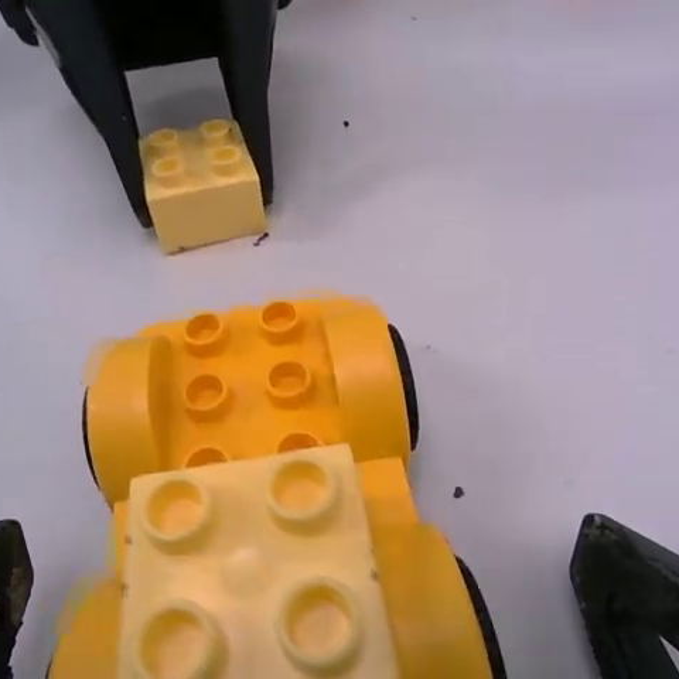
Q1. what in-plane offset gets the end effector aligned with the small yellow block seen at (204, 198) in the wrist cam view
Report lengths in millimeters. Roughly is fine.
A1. left: 28 millimetres, up: 42 millimetres

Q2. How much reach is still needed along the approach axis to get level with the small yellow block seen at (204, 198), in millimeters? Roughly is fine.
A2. 88 millimetres

